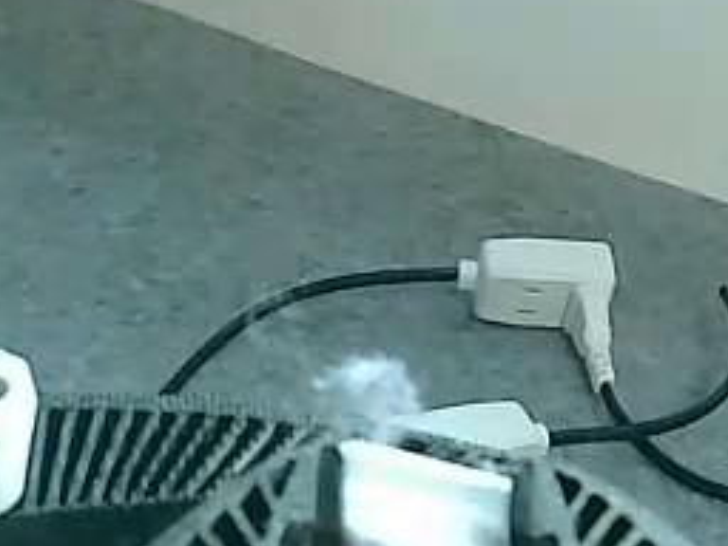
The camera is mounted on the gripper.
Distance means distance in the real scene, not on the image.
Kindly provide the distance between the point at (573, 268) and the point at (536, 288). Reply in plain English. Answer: It's about 1.6 cm.
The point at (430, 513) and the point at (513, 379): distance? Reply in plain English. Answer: That's roughly 34.6 cm.
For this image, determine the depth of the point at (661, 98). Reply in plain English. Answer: It's about 55.9 cm away.
